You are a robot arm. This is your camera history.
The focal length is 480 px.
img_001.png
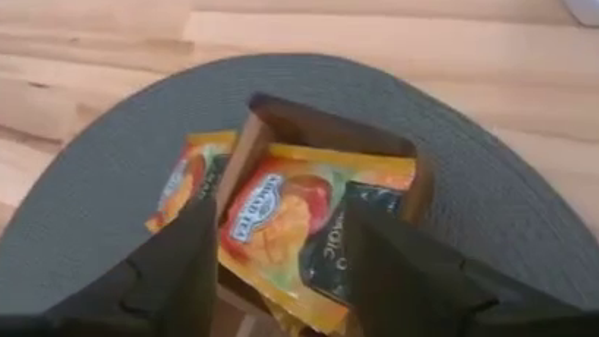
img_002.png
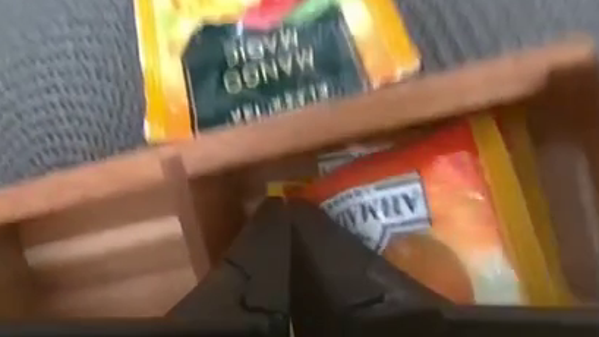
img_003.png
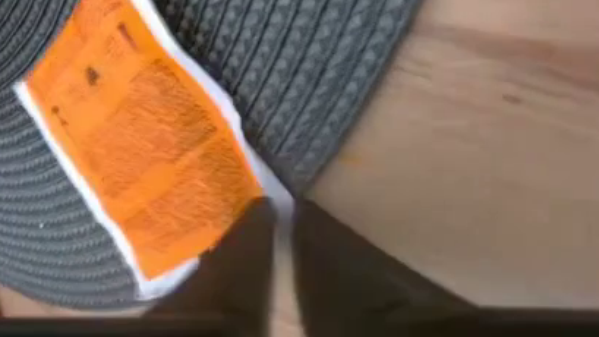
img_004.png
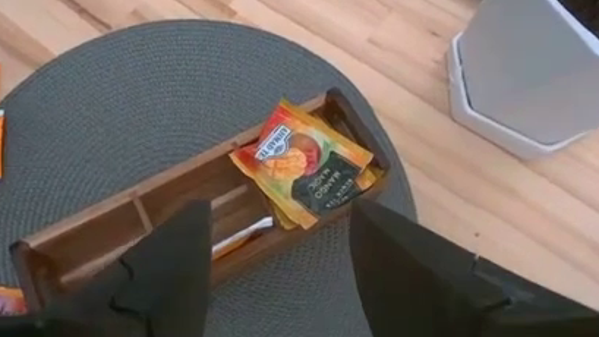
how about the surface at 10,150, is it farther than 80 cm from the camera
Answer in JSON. {"value": false}
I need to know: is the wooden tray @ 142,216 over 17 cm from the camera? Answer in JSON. {"value": true}
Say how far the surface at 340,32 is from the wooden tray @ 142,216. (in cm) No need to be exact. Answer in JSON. {"value_cm": 24}
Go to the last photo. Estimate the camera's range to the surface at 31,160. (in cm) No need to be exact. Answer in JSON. {"value_cm": 36}
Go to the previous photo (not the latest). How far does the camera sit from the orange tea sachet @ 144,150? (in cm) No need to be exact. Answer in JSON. {"value_cm": 12}
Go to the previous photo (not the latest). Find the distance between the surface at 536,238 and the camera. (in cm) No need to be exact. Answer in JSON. {"value_cm": 9}
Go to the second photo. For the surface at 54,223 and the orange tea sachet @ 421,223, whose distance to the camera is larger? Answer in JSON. {"value": "surface at 54,223"}
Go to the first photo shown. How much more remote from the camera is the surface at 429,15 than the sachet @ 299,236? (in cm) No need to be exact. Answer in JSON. {"value_cm": 8}
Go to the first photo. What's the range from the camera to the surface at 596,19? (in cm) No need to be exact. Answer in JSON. {"value_cm": 23}
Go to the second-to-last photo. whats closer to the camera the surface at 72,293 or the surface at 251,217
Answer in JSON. {"value": "surface at 251,217"}
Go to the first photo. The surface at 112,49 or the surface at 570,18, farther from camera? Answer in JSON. {"value": "surface at 112,49"}
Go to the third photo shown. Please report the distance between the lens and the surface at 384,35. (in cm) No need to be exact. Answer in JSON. {"value_cm": 9}
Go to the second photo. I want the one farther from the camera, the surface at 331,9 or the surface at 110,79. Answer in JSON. {"value": "surface at 110,79"}
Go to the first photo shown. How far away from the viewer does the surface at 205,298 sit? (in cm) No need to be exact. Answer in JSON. {"value_cm": 8}
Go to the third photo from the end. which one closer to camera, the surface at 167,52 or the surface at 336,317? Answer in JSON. {"value": "surface at 336,317"}
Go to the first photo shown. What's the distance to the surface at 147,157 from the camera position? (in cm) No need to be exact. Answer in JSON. {"value_cm": 29}
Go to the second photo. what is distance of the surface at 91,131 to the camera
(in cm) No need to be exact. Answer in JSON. {"value_cm": 15}
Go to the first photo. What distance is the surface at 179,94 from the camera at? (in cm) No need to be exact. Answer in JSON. {"value_cm": 29}
